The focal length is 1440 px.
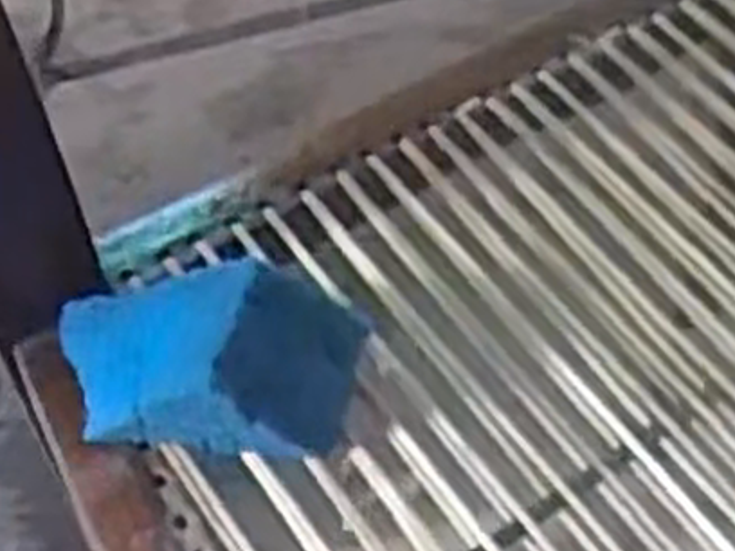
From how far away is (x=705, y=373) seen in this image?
520 millimetres

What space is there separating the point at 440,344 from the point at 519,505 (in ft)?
0.244

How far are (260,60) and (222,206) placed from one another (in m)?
0.717

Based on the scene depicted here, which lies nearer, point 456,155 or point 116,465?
point 116,465

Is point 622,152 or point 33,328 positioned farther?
point 622,152

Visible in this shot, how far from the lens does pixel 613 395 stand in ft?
1.691

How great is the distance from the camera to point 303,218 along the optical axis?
1.905ft

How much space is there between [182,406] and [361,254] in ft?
0.419

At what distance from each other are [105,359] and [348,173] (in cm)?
14.2

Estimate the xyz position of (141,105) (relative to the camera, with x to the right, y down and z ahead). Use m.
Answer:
(-0.189, -0.142, 1.225)

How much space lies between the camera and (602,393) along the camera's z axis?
1.695ft

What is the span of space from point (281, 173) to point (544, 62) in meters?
0.128

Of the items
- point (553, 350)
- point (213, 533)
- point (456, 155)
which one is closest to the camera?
point (213, 533)

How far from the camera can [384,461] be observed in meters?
0.499

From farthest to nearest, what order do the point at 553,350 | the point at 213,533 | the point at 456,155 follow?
the point at 456,155 → the point at 553,350 → the point at 213,533

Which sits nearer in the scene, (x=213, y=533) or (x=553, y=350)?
(x=213, y=533)

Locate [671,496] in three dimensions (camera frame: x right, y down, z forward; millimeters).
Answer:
(104, 75, 485)

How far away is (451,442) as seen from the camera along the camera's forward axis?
50.3cm

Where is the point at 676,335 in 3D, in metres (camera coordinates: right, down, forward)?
(0.115, 0.022, 0.534)

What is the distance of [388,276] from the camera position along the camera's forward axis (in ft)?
1.840

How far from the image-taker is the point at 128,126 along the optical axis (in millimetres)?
1199

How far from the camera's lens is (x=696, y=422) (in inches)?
19.91

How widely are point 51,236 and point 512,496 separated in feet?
0.610
